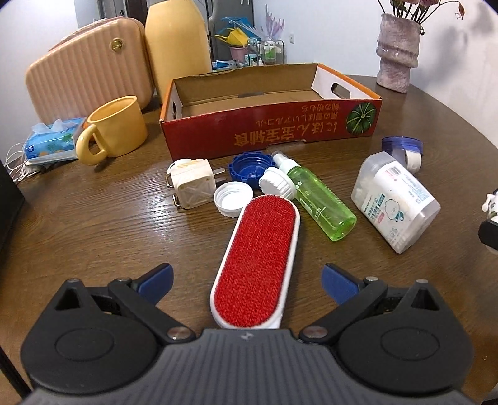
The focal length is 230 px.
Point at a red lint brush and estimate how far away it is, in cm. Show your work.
Pixel: (255, 261)
Endpoints: (224, 256), (291, 270)
Size in pixels = √((291 - 224)² + (270 - 256)²) = 68 px
True size ≈ 5.4 cm
Distance = focal length × true size / size in pixels = 230 × 5.4 / 68 = 18.3 cm
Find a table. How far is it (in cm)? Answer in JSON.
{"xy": [93, 234], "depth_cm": 23.9}
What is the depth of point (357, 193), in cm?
22.7
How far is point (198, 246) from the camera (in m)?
0.222
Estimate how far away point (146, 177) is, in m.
0.303
